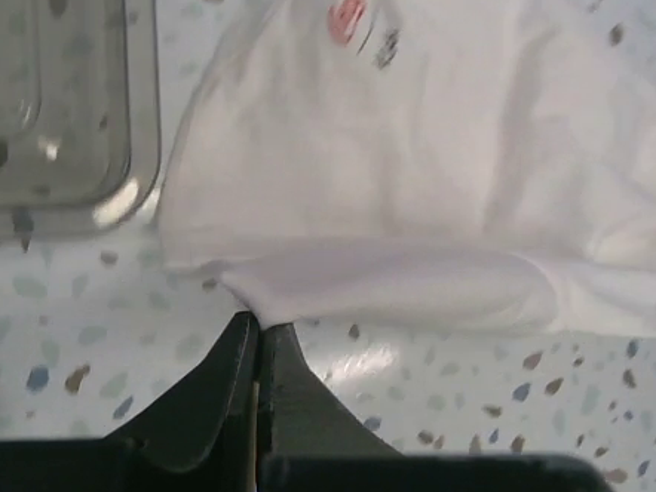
Depth check: which is nearer the camera, the spot at pixel x=364, y=18 or the spot at pixel x=64, y=306? Return JSON.
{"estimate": "spot at pixel x=64, y=306"}
Depth check: which is nearer the camera, the spot at pixel x=307, y=233 or the spot at pixel x=637, y=55? Return JSON.
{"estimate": "spot at pixel x=307, y=233"}
What's the depth of the spot at pixel x=342, y=346 in this frame in inches? No need to be exact. Return JSON.
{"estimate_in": 16}
how far the spot at pixel x=64, y=306 from the spot at pixel x=307, y=233
In inches, please. No need to be exact. Return JSON.
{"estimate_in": 6}
How far would I have to move to get from the spot at pixel x=321, y=220 to the spot at pixel x=637, y=55 in a straight line in inches? No need to be exact. Return JSON.
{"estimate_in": 14}
Tell me the distance from the camera to the spot at pixel x=158, y=105. In inches, please. No need to be exact. Return JSON.
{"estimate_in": 14}
